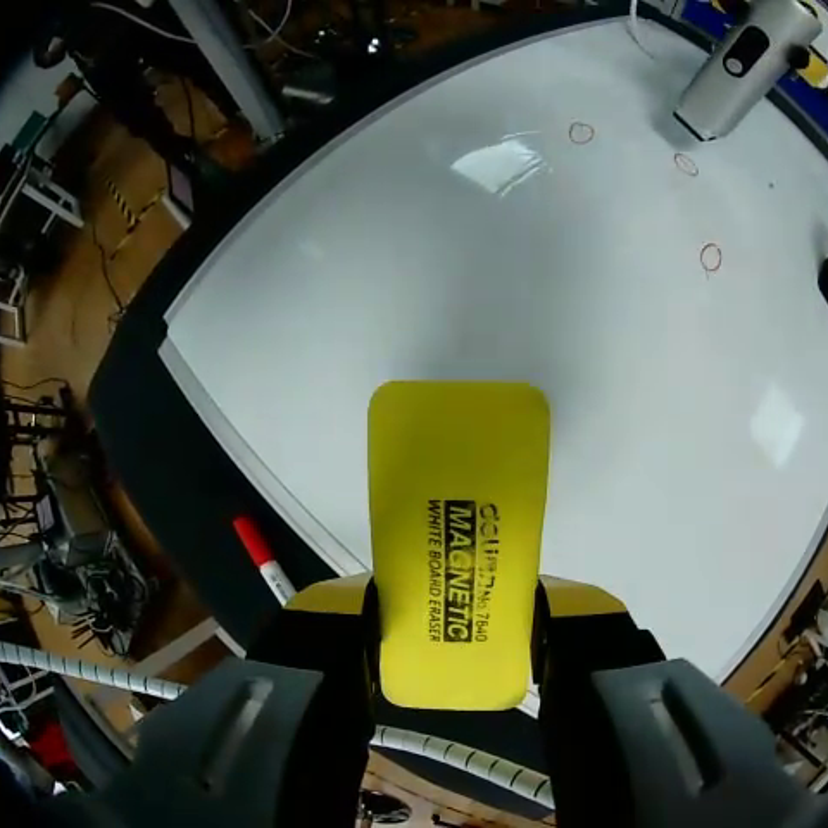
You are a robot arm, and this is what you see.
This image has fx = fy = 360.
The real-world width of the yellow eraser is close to 0.05 metres.
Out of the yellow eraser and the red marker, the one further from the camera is the red marker.
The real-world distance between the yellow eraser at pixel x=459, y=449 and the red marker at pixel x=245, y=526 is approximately 0.20 metres.
